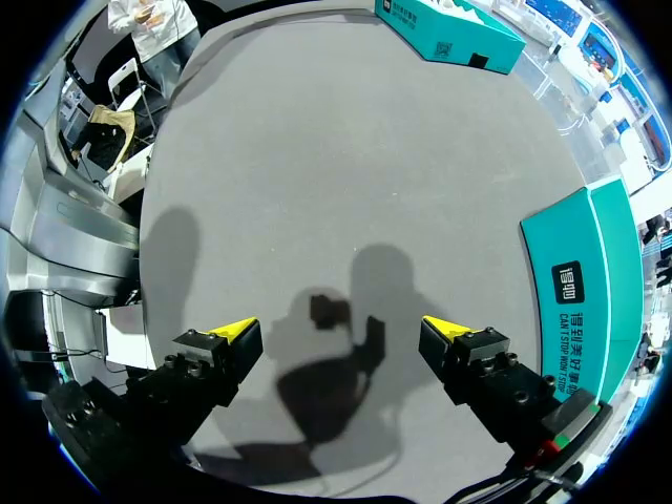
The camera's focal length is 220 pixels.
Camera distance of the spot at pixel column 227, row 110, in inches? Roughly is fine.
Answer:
13 inches
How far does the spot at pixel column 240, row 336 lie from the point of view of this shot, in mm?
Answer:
83 millimeters
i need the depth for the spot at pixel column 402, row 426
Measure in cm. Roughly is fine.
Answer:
21 centimeters
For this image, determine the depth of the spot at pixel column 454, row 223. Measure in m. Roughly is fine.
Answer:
0.27 meters
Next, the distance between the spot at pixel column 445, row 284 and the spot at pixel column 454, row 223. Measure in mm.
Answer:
81 millimeters
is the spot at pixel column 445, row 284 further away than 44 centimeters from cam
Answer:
No
